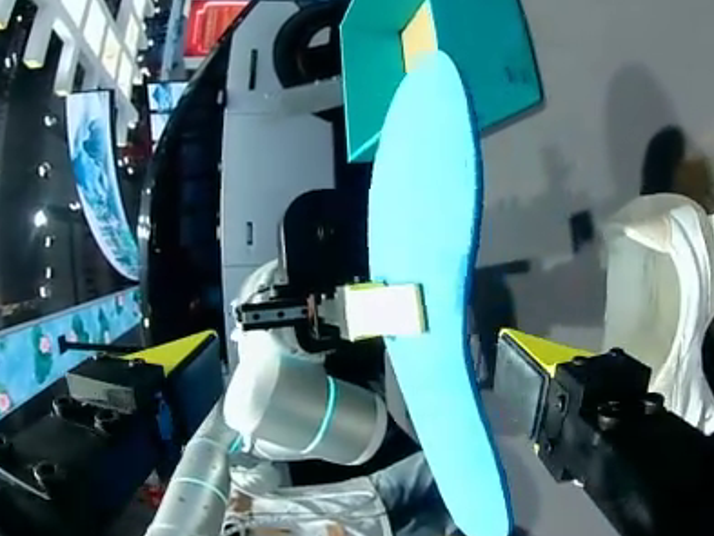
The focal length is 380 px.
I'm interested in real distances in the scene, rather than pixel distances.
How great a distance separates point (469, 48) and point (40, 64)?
7.419 m

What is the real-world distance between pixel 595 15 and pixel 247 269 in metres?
2.452

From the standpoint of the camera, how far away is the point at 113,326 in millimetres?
6254

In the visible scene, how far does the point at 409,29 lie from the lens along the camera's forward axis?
66.1 centimetres

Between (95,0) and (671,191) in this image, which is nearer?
(671,191)

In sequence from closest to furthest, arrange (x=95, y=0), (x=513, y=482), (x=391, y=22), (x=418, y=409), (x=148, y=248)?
1. (x=418, y=409)
2. (x=513, y=482)
3. (x=391, y=22)
4. (x=148, y=248)
5. (x=95, y=0)

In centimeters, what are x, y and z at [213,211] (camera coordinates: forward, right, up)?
(256.2, -101.0, 37.2)

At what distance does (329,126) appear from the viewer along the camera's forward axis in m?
2.632

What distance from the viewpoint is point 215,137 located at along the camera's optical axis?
2.481 m

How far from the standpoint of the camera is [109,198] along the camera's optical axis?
5.799 metres

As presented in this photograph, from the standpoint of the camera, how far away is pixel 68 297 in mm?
5662

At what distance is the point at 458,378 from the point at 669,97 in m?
0.295

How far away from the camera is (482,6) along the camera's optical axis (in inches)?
13.84

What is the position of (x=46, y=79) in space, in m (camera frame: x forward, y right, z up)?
(4.532, -5.561, 3.003)

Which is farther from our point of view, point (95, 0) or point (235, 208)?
point (95, 0)

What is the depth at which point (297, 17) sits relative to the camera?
2.435 meters

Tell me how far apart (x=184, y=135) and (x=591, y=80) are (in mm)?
2644

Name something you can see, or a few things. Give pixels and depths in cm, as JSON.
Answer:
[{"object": "insole", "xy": [431, 273], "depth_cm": 15.7}]
